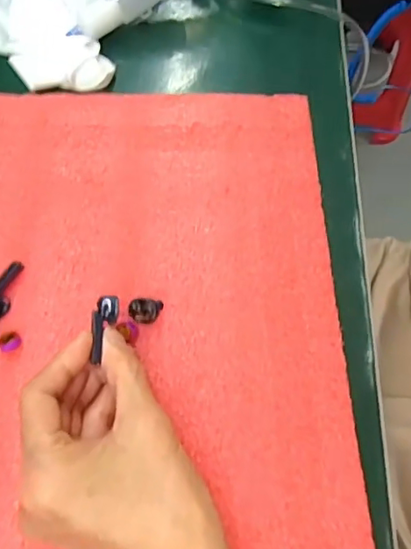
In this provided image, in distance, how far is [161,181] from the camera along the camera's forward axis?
340 millimetres

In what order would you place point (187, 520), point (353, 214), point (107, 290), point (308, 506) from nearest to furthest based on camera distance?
point (187, 520) → point (308, 506) → point (107, 290) → point (353, 214)

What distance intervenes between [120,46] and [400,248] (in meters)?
0.304

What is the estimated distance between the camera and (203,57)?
0.389 meters

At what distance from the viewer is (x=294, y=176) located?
34.6 cm

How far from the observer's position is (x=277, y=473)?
0.289m

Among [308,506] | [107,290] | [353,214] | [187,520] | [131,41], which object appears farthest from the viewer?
[131,41]

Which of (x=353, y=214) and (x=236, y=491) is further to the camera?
(x=353, y=214)

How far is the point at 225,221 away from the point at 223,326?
0.063 meters

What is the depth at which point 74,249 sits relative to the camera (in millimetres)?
324

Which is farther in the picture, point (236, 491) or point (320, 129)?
point (320, 129)

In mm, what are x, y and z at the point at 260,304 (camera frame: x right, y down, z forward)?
(30, 15, 318)

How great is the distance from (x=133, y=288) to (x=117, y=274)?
0.50 inches

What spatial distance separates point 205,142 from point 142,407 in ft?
0.576

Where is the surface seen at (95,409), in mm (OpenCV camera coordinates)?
(-55, 64, 284)

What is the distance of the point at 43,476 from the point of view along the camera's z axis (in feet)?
0.745

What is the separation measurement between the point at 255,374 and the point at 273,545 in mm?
75

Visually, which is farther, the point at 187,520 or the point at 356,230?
the point at 356,230

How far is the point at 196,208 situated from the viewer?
1.097 ft

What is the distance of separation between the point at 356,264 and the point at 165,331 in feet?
0.400

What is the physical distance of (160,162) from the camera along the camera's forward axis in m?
0.344

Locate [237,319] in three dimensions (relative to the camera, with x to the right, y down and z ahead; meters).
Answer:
(0.017, 0.023, 0.314)

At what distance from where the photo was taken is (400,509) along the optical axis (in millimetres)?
393
